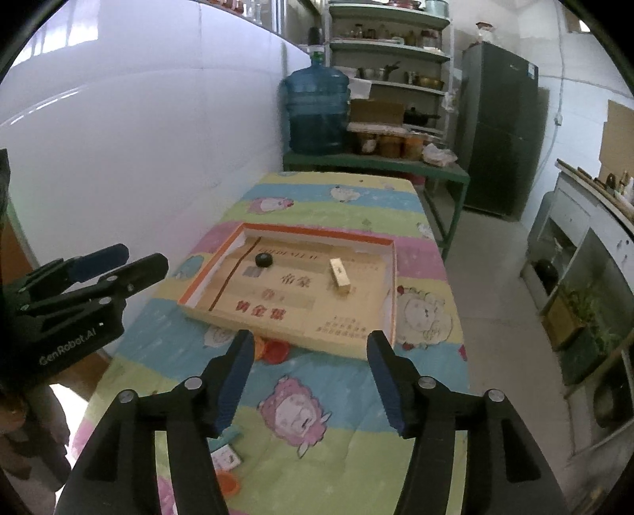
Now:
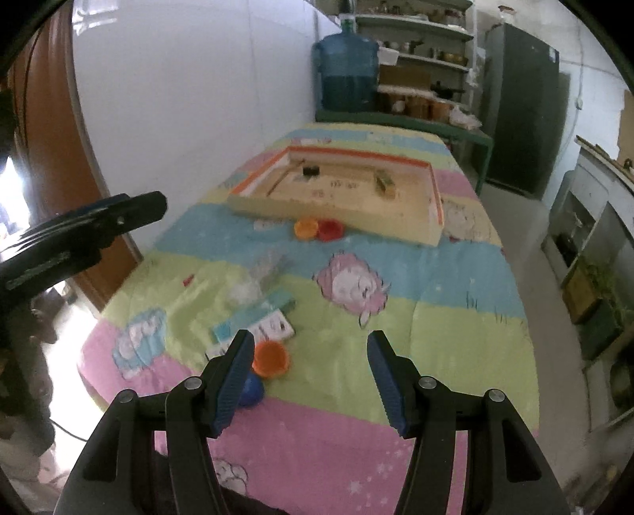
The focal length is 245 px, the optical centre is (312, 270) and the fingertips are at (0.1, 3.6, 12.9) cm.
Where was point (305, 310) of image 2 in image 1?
[250, 440]
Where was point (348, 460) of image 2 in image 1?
out of view
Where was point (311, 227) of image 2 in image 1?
[257, 348]
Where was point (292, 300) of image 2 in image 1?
[238, 433]
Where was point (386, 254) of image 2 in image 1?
[330, 378]
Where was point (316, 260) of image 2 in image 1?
[262, 386]
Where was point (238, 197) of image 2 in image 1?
[186, 307]
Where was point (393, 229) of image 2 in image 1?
[338, 351]
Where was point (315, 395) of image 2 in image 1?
[260, 509]
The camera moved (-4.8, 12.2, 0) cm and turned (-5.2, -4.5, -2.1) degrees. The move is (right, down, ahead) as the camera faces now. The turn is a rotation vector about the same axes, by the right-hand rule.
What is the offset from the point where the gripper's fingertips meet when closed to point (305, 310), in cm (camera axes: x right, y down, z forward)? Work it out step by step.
Same point in image 1: (250, 440)
Lens distortion: too large to triangulate
Estimated depth ≈ 22.9 cm
Right of the camera = (x - centre x) · depth / focal length = (305 - 312) · 22.9 / 245 = -0.7 cm
Down from the camera = (y - centre y) · depth / focal length = (310 - 270) · 22.9 / 245 = 3.7 cm
From the fingertips = (right, down, depth) - fingertips = (-0.7, 3.7, 22.9) - (0.1, 3.6, 12.9) = (-0.8, 0.1, 10.0) cm
Is that point where the fingertips would close? no
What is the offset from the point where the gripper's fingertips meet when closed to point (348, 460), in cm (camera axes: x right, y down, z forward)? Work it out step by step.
Same point in image 1: out of view, so can't triangulate
Estimated depth ≈ 13.1 cm
Right of the camera ≈ 2.5 cm
Down from the camera ≈ 13.2 cm
From the fingertips = (right, down, depth) - fingertips = (2.5, 13.2, 13.1) - (0.1, 3.6, 12.9) = (2.4, 9.6, 0.2) cm
Is that point where the fingertips would close? no
